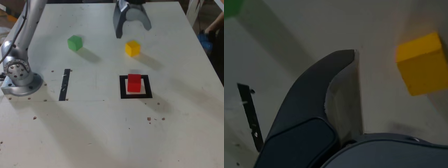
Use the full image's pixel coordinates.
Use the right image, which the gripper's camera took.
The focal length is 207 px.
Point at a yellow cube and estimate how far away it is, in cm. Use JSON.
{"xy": [423, 63], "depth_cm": 17.7}
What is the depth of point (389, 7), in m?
0.198
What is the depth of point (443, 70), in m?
0.176
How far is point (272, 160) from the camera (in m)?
0.063
